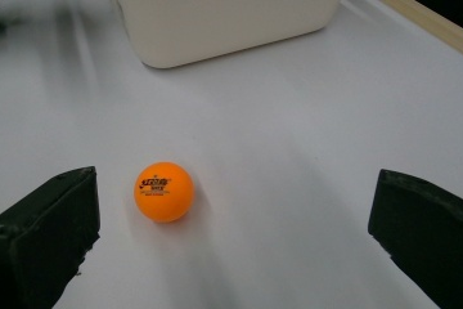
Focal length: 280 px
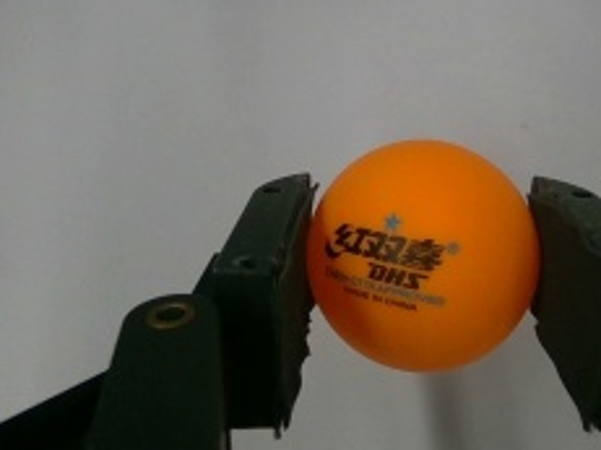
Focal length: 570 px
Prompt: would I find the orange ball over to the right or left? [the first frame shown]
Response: Left

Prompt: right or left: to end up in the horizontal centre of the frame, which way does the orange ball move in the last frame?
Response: Left

